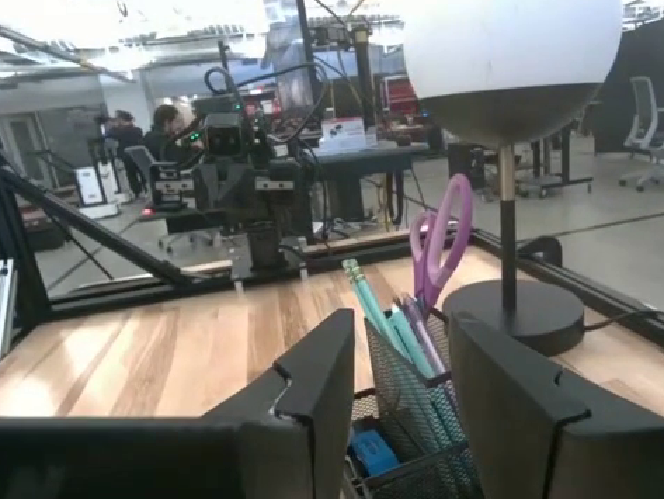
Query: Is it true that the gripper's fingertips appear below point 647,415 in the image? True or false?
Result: False
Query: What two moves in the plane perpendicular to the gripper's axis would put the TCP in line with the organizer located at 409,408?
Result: 2.2 centimeters right, 15.0 centimeters down
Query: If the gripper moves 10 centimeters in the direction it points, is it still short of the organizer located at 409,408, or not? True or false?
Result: True
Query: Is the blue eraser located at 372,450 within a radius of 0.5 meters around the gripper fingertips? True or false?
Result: True
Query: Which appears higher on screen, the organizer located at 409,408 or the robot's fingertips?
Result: The robot's fingertips
